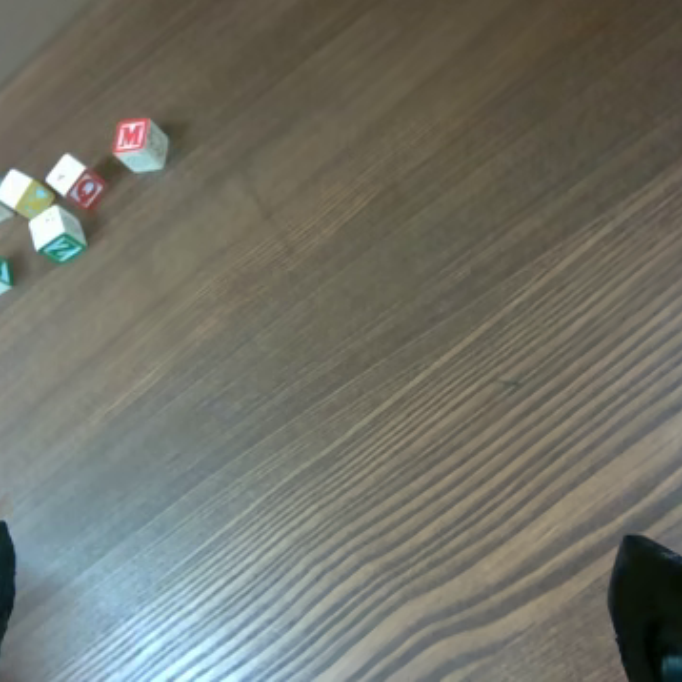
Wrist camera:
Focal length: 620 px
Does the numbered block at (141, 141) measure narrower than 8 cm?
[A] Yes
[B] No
A
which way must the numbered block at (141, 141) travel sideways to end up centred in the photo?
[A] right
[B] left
A
